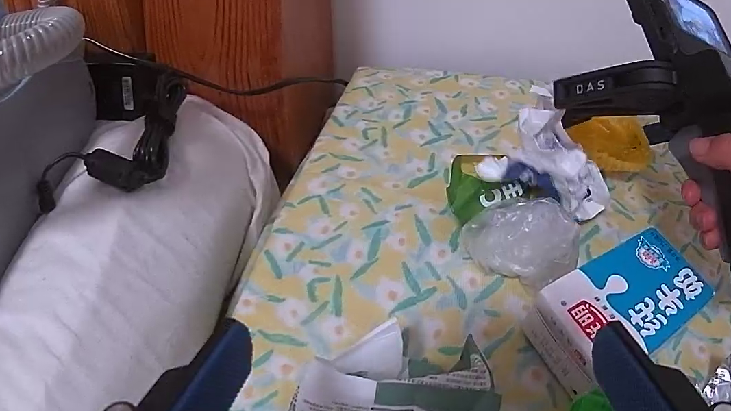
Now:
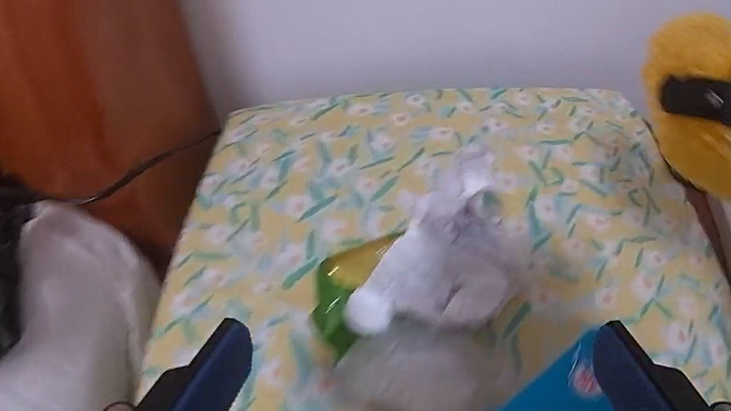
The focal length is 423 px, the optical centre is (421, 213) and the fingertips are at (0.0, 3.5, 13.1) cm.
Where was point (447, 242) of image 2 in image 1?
[550, 151]
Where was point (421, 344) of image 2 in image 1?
[526, 223]
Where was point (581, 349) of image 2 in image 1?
[644, 236]
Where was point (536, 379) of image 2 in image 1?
[613, 249]
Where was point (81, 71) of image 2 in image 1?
out of view
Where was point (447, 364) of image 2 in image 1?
[543, 241]
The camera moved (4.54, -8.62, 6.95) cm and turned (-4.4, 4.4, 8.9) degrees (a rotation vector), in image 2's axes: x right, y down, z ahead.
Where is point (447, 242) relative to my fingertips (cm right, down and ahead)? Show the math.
Match in image 1: (550, 151)
Lens distortion: small
Without the rotation = (550, 151) rotated by (4.4, -4.4, -8.9) degrees = (504, 102)
Disparity in y = 102 − 242 = -140 px
Pixels from centre = 102 − 213 = -111 px
Depth = (focal length × move down − pixels from centre × move ahead) / disparity = (423 × (-8.62) − (-111) × 6.95) / (-140) = (-3646.26 − (-771.45)) / (-140) = -2874.81 / (-140) = 20.5 cm
Right of the camera = (x − centre x) × depth / focal length = (447 − 421) × 20.5 / 423 = 1.3 cm
Down from the camera = (y − centre y) × depth / focal length = (242 − 213) × 20.5 / 423 = 1.4 cm
From the fingertips = (right, down, depth) − fingertips = (1.3, 1.4, 20.5) − (0.0, 3.5, 13.1) = (1.3, -2.1, 7.4) cm
Would closing now pinch that exact spot? no
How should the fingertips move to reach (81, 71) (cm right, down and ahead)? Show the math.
Match in image 1: out of view, so can't triangulate
Depth by eye ≈ 18.4 cm
Right of the camera ≈ -20.7 cm
Down from the camera ≈ -8.6 cm
From the fingertips = (right, down, depth) − fingertips = (-20.7, -8.6, 18.4) − (0.0, 3.5, 13.1) = (-20.7, -12.1, 5.3) cm
Would closing now pinch that exact spot? no
